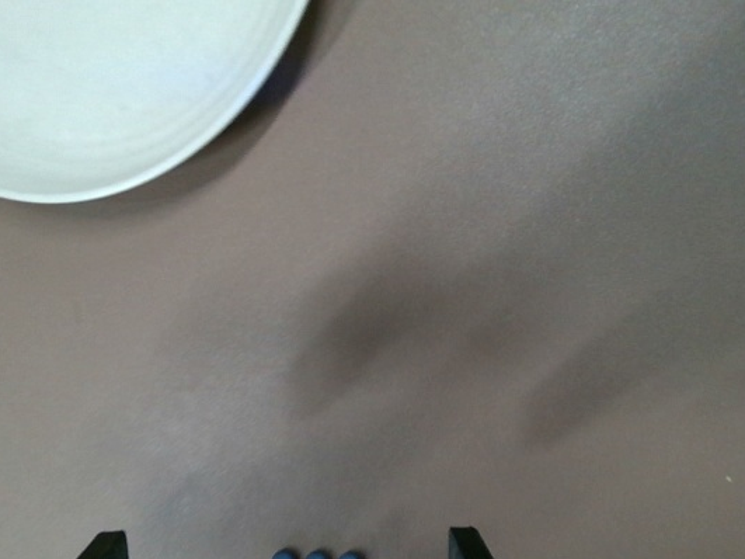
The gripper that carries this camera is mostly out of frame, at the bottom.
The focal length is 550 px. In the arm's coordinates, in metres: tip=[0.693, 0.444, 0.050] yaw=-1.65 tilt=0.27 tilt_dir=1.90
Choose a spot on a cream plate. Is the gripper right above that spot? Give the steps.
Cream plate: at (49, 101)
Where the gripper would land: (328, 467)
Offset right in the image ≈ -0.100 m
Offset up in the image ≈ 0.137 m
Image right, in the arm's axes = (cos(yaw), sin(yaw)) = (cos(-1.65), sin(-1.65)) = (-0.079, -0.997)
Image up, in the arm's axes = (-sin(yaw), cos(yaw)) = (0.997, -0.079)
Move = offset right × image right + offset up × image up = -0.100 × (-0.079, -0.997) + 0.137 × (0.997, -0.079) = (0.144, 0.089) m
Goal = tip + move = (0.693, 0.444) + (0.144, 0.089) = (0.837, 0.533) m
Length of the move = √(0.144² + 0.089²) = 0.169 m
Lined up (within 0.02 m)? 0.169 ≥ 0.02, so no
